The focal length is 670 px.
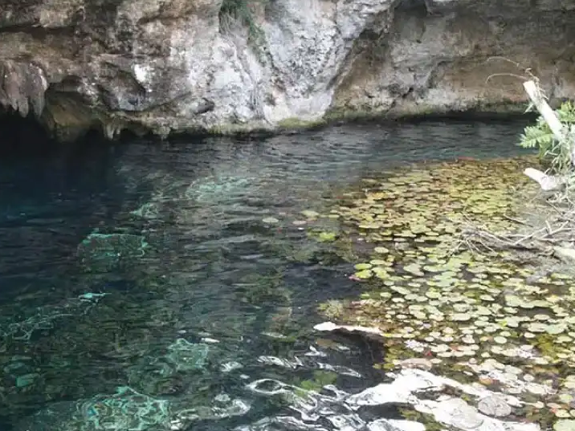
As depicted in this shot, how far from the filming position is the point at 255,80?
11150 mm

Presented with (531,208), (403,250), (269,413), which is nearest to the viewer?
(269,413)

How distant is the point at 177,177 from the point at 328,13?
14.9ft

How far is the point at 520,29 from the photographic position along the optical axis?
12642 mm

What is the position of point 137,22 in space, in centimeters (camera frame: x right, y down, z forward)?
(-207, -268, 945)

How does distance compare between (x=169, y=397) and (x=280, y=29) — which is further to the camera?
(x=280, y=29)

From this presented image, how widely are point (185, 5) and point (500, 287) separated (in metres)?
6.70

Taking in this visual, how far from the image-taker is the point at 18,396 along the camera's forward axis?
352 centimetres

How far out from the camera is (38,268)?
541cm

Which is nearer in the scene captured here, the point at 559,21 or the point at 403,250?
the point at 403,250

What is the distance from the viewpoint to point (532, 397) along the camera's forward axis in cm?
345

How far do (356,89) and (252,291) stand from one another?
27.7ft

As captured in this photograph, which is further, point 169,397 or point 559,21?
point 559,21

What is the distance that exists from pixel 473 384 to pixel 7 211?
17.2 ft

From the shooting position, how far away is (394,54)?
12539mm

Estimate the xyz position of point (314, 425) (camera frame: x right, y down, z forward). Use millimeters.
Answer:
(133, 1034, 3263)

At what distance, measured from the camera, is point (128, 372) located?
377 cm

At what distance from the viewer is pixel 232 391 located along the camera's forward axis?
3.58m

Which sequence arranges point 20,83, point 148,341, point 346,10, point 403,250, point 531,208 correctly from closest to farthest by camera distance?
1. point 148,341
2. point 403,250
3. point 531,208
4. point 20,83
5. point 346,10

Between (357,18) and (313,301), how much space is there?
7585 millimetres

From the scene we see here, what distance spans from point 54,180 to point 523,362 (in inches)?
246

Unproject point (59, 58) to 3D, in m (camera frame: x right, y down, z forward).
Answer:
(-3.14, -2.17, 9.45)

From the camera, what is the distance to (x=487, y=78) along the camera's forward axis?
12707mm
